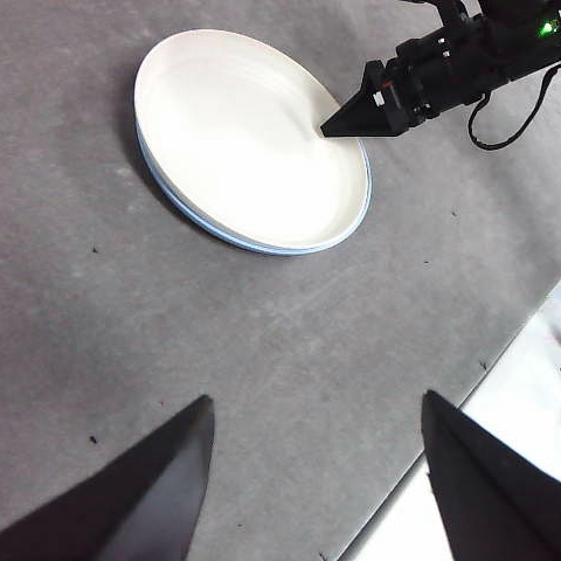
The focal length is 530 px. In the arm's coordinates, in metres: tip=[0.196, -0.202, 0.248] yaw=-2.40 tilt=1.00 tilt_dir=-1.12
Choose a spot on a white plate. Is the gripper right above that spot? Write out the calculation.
White plate: pixel (231, 111)
Going straight down, the gripper lands at: (156, 538)
Error right in the image: about 0.007 m
Error up in the image: about 0.333 m
Image right, in the arm's axes = (cos(yaw), sin(yaw)) = (cos(-2.40), sin(-2.40)) = (-0.737, -0.675)
Image up, in the arm's axes = (-sin(yaw), cos(yaw)) = (0.675, -0.737)
Move = error right * image right + error up * image up = 0.007 * (-0.737, -0.675) + 0.333 * (0.675, -0.737) = (0.220, -0.250) m
New position = tip + move = (0.196, -0.202) + (0.220, -0.250) = (0.416, -0.452) m
Length of the move = sqrt(0.220^2 + (-0.250)^2) = 0.333 m
Lined up (within 0.02 m)? 0.333 >= 0.02, so no
